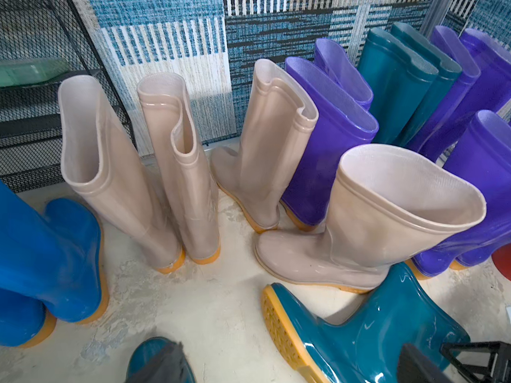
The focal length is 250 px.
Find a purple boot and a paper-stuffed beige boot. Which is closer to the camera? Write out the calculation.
Purple boot: pixel (346, 126), depth ≈ 31.4 cm
Paper-stuffed beige boot: pixel (253, 172), depth ≈ 45.5 cm
Compare the depths: 31.4 < 45.5
Answer: purple boot
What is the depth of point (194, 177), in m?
0.28
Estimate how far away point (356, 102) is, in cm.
33.2
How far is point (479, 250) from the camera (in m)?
0.45
